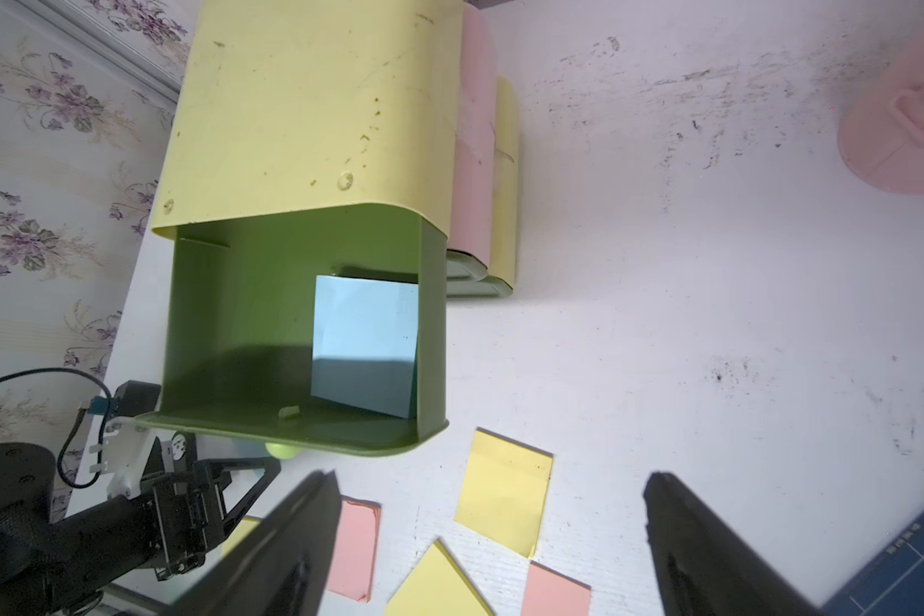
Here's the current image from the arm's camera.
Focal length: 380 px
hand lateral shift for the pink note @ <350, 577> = 13.0 centimeters left
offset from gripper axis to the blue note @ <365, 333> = 7.6 centimeters left, 4.9 centimeters down
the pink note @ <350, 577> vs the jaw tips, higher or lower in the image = lower
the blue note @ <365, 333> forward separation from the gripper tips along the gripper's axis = 13.9 centimeters
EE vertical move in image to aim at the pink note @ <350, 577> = down
